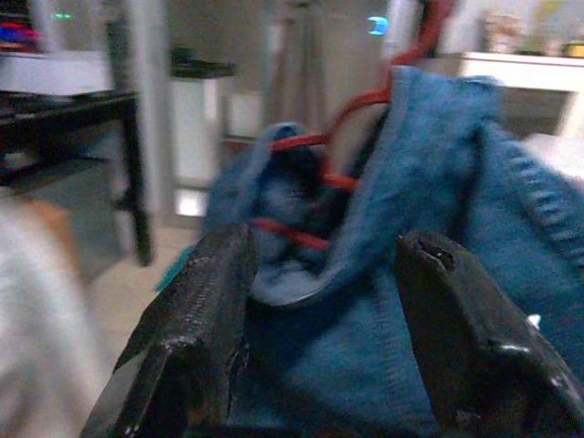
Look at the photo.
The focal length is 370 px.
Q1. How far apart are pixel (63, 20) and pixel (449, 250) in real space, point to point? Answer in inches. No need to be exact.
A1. About 44 inches

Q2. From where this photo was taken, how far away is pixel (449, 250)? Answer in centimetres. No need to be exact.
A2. About 8 centimetres

